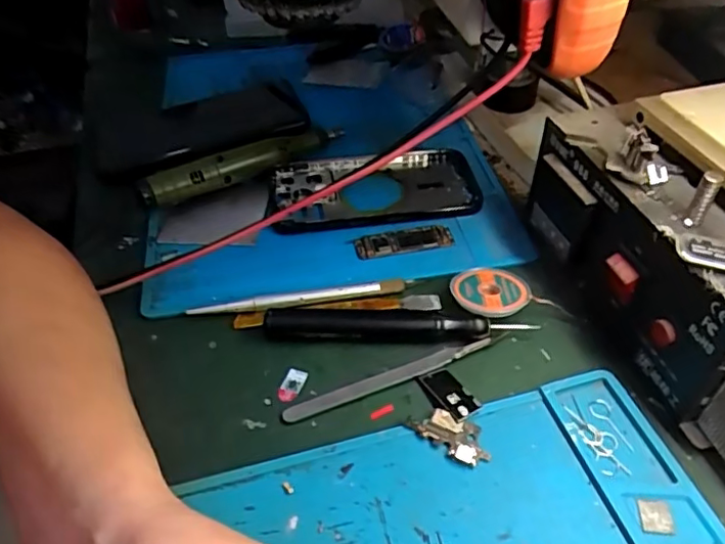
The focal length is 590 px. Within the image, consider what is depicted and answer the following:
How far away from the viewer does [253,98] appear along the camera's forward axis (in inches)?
19.36

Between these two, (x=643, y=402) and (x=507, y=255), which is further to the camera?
(x=507, y=255)

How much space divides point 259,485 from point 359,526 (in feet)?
0.164

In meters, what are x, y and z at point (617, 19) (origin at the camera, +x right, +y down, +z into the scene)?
(0.109, -0.108, 0.253)

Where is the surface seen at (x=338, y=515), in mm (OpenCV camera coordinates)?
(-10, 108, 264)

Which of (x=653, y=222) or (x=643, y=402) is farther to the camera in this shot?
(x=643, y=402)

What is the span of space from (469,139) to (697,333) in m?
0.259

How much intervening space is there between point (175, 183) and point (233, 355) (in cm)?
14.2

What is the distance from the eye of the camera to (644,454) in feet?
0.914

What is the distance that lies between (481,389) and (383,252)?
11.2 cm

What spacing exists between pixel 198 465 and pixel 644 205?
24.3cm

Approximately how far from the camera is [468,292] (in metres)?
0.341

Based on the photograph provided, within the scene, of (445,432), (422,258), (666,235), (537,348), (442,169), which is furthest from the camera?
(442,169)

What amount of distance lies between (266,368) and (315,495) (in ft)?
0.252

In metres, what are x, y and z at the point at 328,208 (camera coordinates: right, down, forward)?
(-0.024, -0.045, 0.423)

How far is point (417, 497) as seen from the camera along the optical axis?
26.8cm

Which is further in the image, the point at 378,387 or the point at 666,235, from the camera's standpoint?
the point at 378,387

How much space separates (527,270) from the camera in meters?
0.373

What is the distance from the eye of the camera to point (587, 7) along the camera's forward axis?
0.811ft

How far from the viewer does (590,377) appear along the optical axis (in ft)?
1.009

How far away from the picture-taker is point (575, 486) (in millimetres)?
269

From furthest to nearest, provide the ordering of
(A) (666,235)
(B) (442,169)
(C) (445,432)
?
(B) (442,169), (C) (445,432), (A) (666,235)

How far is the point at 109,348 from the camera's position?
29.0cm
